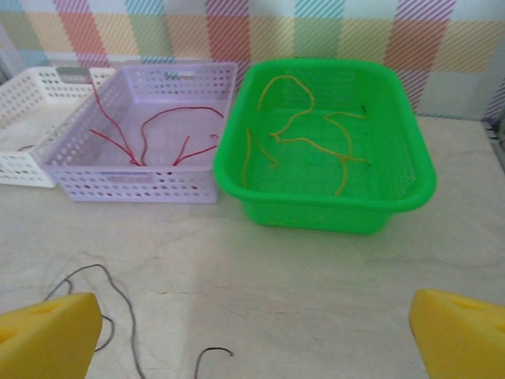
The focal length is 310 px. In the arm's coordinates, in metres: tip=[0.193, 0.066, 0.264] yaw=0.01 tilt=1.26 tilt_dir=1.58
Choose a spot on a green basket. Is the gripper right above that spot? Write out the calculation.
Green basket: pixel (400, 148)
Going straight down, the gripper lands: below the picture
Gap right in the picture ≈ 0.206 m
Gap up in the picture ≈ 0.308 m
Picture right, in the arm's axes = (cos(yaw), sin(yaw)) = (cos(0.01), sin(0.01)) = (1.000, 0.010)
Picture up, in the arm's axes = (-sin(yaw), cos(yaw)) = (-0.010, 1.000)
Move = gap right × picture right + gap up × picture up = 0.206 × (1.000, 0.010) + 0.308 × (-0.010, 1.000) = (0.203, 0.310) m
New position = tip + move = (0.193, 0.066) + (0.203, 0.310) = (0.396, 0.376) m
Distance to move = √(0.203² + 0.310²) = 0.371 m
Lined up (within 0.02 m)? 0.371 ≥ 0.02, so no
